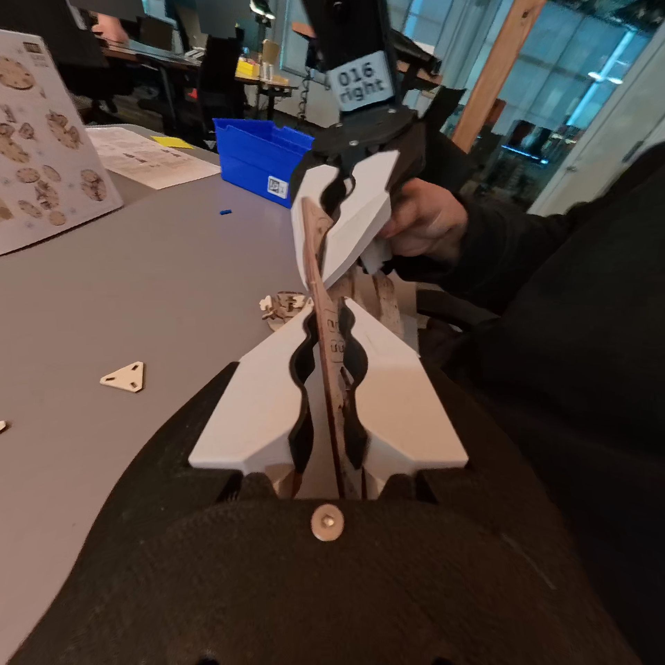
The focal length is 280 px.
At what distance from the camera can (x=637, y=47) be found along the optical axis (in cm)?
370.5

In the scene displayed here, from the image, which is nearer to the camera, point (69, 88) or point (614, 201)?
point (614, 201)

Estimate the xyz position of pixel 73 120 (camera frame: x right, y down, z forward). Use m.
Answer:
(-0.308, -0.252, 0.331)

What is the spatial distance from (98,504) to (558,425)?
1.008 ft

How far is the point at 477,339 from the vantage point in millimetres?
327

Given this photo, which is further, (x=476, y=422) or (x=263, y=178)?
(x=263, y=178)

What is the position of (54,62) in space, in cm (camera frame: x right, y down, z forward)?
(-32.1, -31.2, 32.2)

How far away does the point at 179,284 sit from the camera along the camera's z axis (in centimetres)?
31.8

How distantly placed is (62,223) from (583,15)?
265.41 inches

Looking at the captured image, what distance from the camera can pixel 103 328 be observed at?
24.9 centimetres

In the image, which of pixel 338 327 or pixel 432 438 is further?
pixel 338 327

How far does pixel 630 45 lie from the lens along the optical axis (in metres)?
3.750

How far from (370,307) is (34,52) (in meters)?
0.447

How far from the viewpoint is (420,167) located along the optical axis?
16.6cm

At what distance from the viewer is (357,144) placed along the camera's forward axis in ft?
0.604

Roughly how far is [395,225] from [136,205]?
0.424m

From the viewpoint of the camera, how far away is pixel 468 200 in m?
0.273
